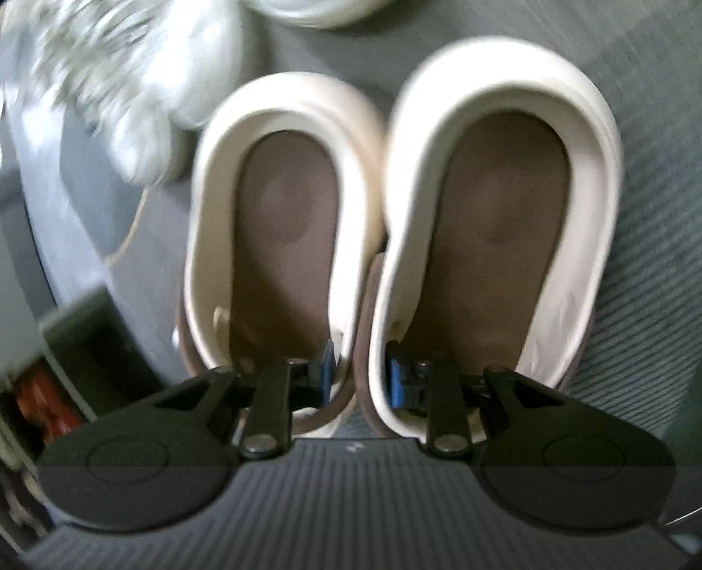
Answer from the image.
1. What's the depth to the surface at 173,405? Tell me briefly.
The depth of the surface at 173,405 is 6.9cm.
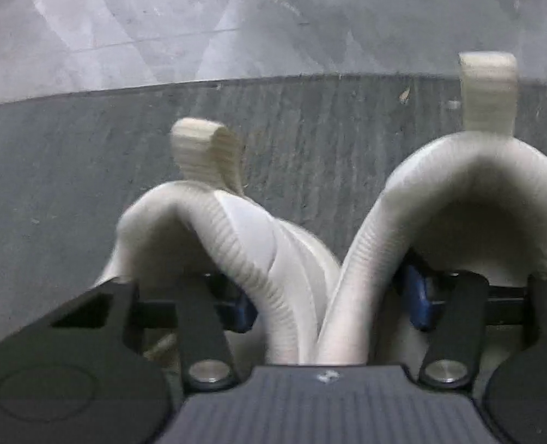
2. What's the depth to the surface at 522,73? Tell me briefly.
The depth of the surface at 522,73 is 27.5cm.
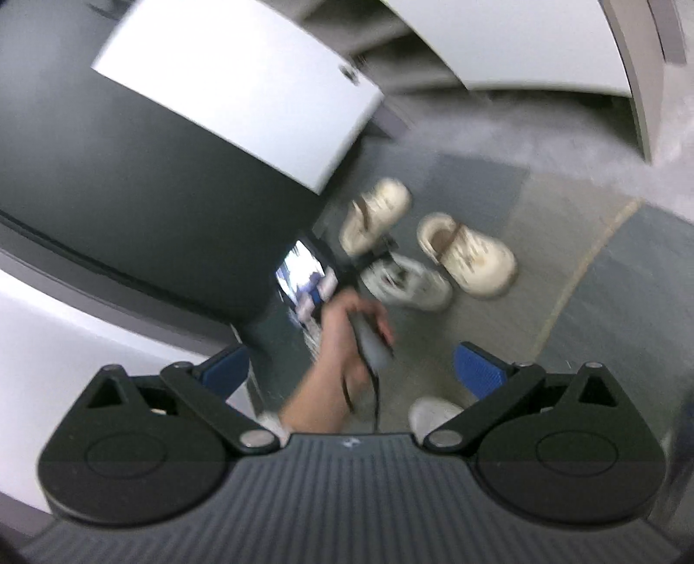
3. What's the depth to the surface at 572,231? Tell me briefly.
The depth of the surface at 572,231 is 50.4cm.
